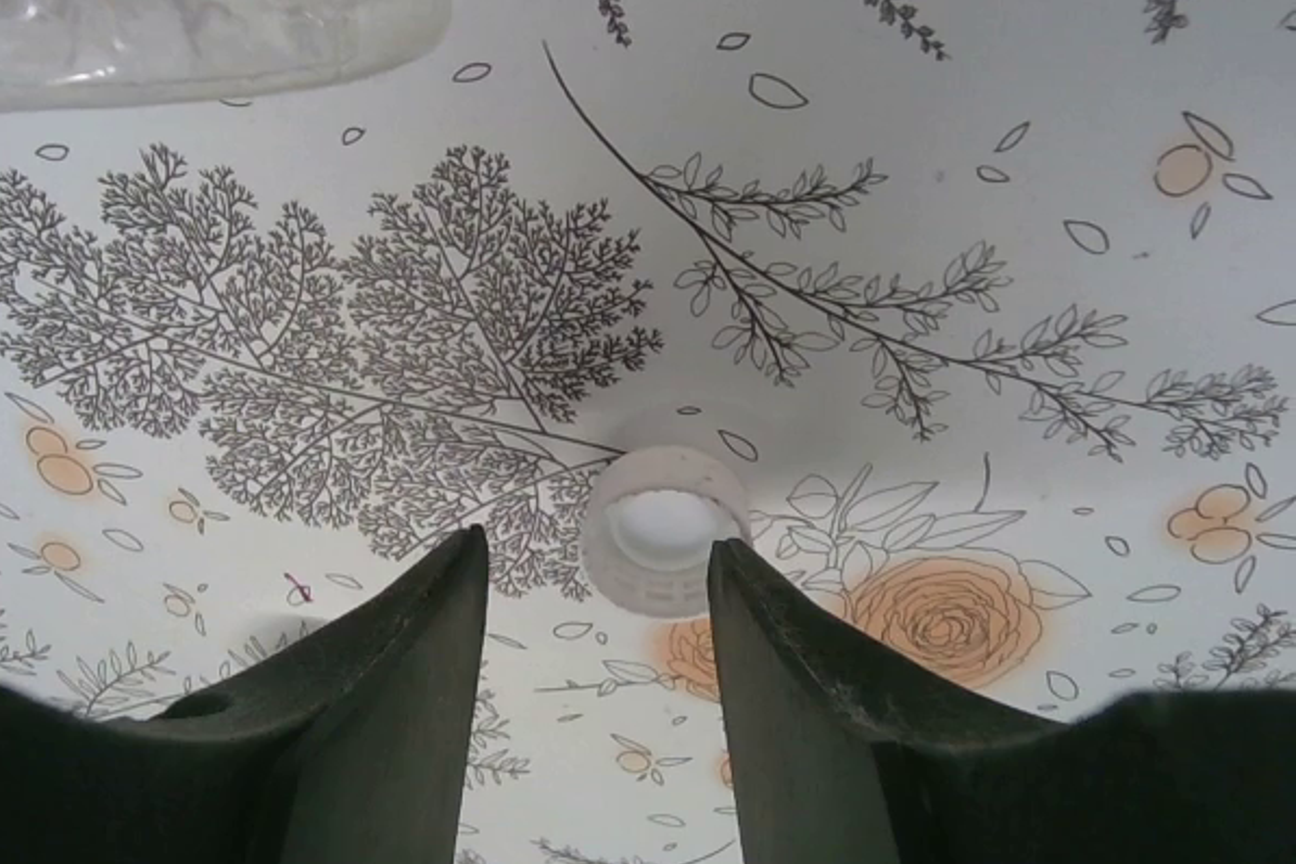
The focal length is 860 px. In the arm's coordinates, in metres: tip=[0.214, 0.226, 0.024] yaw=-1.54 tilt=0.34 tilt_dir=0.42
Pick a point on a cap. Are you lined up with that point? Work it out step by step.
Cap: at (663, 522)
Where the gripper would land: (601, 526)
Offset right in the image ≈ 0.011 m
Offset up in the image ≈ 0.002 m
Image right, in the arm's axes = (cos(yaw), sin(yaw)) = (cos(-1.54), sin(-1.54)) = (0.031, -1.000)
Image up, in the arm's axes = (-sin(yaw), cos(yaw)) = (1.000, 0.031)
Move = offset right × image right + offset up × image up = 0.011 × (0.031, -1.000) + 0.002 × (1.000, 0.031) = (0.002, -0.011) m
Goal = tip + move = (0.214, 0.226) + (0.002, -0.011) = (0.216, 0.215) m
Distance to move = √(0.002² + (-0.011)²) = 0.011 m
Lined up (within 0.02 m)? 0.011 < 0.02, so yes
